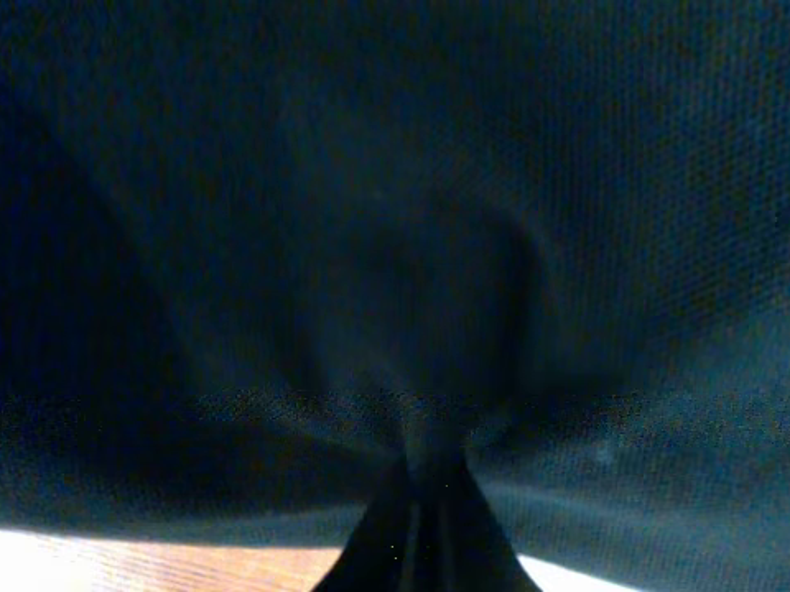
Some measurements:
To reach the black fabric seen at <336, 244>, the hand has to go left.
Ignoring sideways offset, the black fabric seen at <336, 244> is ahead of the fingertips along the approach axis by 0.7 in.
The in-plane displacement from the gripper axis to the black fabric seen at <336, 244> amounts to 0.6 in to the left and 1.6 in up.
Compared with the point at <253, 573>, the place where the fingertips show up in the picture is higher.
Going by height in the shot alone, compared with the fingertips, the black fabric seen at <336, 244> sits higher.
